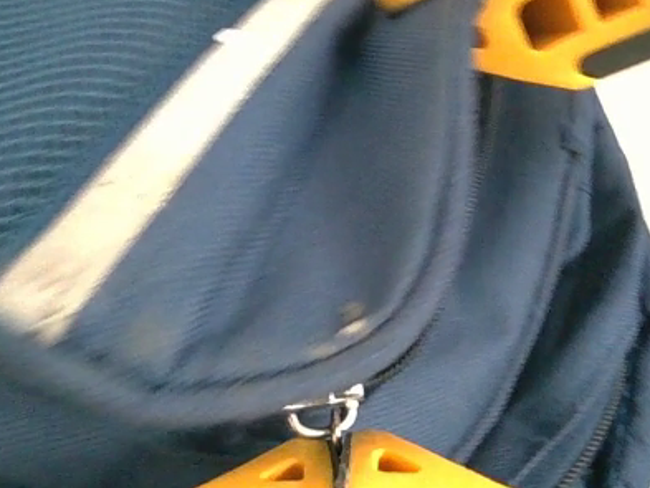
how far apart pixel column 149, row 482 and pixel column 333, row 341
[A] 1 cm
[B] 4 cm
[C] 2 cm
B
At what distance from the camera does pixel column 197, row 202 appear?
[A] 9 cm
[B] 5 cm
A
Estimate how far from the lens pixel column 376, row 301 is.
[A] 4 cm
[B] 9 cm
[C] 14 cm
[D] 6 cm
B
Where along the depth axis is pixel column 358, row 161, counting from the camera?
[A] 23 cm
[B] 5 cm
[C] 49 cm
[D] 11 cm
D
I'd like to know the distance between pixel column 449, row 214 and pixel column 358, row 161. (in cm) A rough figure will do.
2 cm
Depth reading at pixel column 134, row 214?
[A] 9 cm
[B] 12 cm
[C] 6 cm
A
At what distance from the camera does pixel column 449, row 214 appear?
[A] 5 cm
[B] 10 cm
B
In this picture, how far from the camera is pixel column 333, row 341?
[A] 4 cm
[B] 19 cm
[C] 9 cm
C
